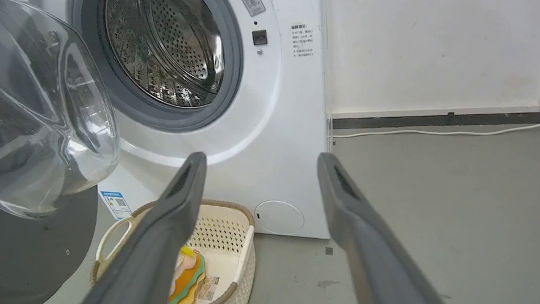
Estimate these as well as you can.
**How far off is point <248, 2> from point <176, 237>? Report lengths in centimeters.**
The 3D distance between point <176, 237> and point <248, 2> comes to 40.7 cm.

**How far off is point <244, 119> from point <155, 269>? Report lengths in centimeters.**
The 3D distance between point <155, 269> and point <244, 119> comes to 46.2 cm.

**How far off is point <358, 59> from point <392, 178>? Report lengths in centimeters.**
The 3D distance between point <392, 178> and point <358, 59> comes to 39.4 cm.

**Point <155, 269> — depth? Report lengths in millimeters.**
From the lens, point <155, 269> is about 66 mm away.

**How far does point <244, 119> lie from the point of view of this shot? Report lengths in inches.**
Looking through the camera, point <244, 119> is about 20.4 in away.

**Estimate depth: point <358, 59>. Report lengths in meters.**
The depth of point <358, 59> is 0.912 m.

